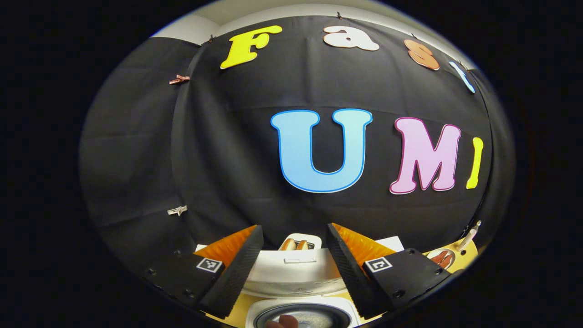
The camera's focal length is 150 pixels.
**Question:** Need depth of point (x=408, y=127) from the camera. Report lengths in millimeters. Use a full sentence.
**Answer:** The depth at point (x=408, y=127) is 350 mm.

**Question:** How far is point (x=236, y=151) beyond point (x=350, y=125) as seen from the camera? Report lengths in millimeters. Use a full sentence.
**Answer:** From the viewpoint, point (x=236, y=151) is farther than point (x=350, y=125) by approximately 89 mm.

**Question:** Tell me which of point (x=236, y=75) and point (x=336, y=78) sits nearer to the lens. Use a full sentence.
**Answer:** Weighing point (x=236, y=75) against point (x=336, y=78) for camera distance, the nearer is point (x=336, y=78).

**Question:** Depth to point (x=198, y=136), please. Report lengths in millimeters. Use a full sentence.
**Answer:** Point (x=198, y=136) is at a depth of 505 mm.

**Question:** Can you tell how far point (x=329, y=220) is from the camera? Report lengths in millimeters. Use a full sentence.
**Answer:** From where the picture was taken, point (x=329, y=220) is about 464 mm away.

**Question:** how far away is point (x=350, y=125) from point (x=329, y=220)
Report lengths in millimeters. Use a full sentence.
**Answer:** A string stretched from point (x=329, y=220) to point (x=350, y=125) would measure 365 mm.

